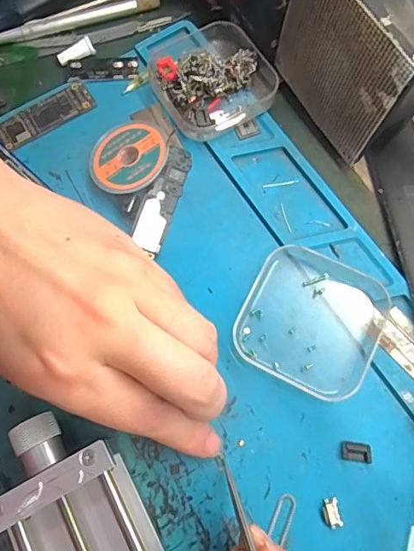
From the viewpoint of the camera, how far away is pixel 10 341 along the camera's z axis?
0.550 feet

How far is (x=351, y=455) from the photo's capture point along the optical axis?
22.7cm

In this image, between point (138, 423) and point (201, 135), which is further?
point (201, 135)

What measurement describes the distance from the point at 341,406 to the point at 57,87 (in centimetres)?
23.8

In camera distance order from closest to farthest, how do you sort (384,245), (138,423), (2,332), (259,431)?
(2,332) < (138,423) < (259,431) < (384,245)

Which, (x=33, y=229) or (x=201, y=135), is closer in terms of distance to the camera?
(x=33, y=229)

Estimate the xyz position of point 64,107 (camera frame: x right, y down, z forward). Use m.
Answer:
(-0.084, -0.099, 0.272)

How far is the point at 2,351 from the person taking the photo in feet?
0.554

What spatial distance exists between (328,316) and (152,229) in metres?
0.100

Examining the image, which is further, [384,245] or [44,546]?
[384,245]

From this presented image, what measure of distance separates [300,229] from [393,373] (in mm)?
85

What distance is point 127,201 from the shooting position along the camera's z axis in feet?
0.835

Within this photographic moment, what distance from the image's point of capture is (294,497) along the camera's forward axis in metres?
0.222

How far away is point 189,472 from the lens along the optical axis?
8.84 inches

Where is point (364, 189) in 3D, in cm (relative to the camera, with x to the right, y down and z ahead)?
(8.9, -4.9, 27.0)

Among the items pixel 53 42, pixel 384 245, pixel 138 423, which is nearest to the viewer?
pixel 138 423

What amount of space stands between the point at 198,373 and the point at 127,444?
7.1 cm

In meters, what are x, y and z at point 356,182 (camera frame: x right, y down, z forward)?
(0.085, -0.053, 0.271)

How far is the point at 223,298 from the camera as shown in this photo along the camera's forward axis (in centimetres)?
24.7

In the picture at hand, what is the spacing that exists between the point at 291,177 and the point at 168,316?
0.411 feet

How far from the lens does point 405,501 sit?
0.223 metres

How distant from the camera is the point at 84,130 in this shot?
27.5 cm

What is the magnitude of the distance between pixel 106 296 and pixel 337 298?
12.4cm
